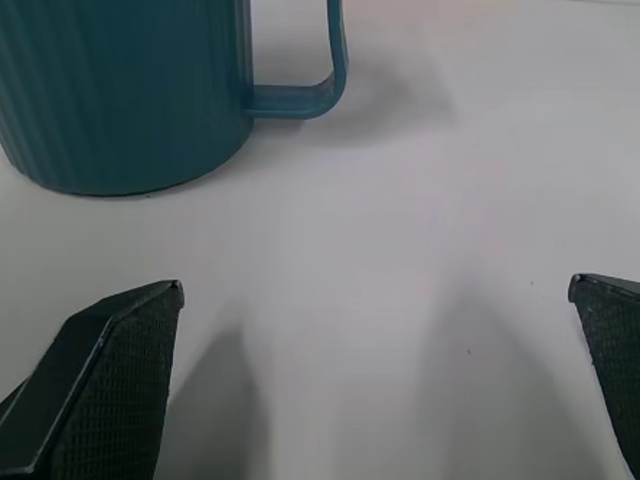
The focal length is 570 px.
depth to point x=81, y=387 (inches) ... 2.5
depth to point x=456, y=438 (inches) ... 4.0
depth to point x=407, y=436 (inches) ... 4.0
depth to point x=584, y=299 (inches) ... 3.8
